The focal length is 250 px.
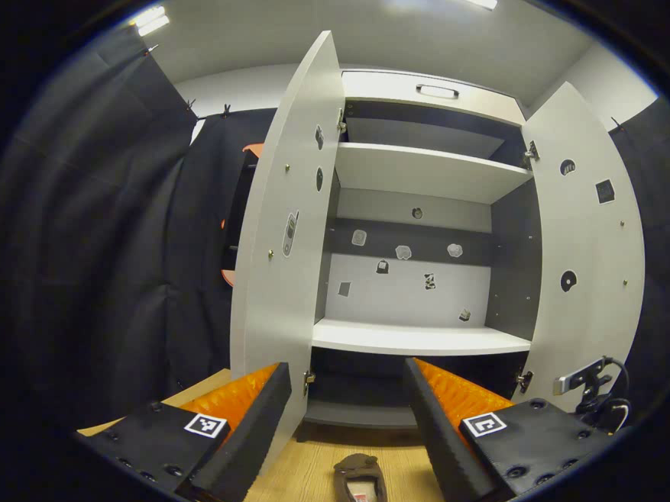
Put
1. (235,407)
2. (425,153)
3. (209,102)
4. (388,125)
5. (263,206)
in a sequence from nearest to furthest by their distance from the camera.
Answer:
(235,407), (263,206), (425,153), (388,125), (209,102)

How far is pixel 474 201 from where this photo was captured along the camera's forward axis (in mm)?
657

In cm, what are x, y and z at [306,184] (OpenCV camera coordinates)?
(-3.8, -10.0, 31.1)

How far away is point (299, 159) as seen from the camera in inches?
10.81

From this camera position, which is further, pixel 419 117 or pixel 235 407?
pixel 419 117

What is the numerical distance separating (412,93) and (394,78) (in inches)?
3.75

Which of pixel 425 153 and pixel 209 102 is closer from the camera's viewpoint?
pixel 425 153

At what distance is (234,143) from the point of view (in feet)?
3.583

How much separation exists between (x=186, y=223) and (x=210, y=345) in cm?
68.9

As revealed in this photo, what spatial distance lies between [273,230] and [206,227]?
1014mm

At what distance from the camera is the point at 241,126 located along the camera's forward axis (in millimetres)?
1111

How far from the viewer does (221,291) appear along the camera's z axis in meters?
1.030

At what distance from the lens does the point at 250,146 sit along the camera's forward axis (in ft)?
3.528

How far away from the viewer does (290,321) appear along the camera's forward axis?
0.950 feet

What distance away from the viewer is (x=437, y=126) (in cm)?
60.1

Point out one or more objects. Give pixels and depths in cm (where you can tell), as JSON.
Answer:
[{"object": "open cabinet", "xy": [416, 337], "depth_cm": 48.9}, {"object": "slipper", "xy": [359, 487]}]

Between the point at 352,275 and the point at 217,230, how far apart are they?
717 millimetres

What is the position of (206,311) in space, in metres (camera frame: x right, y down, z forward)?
(-0.631, 0.334, 1.047)
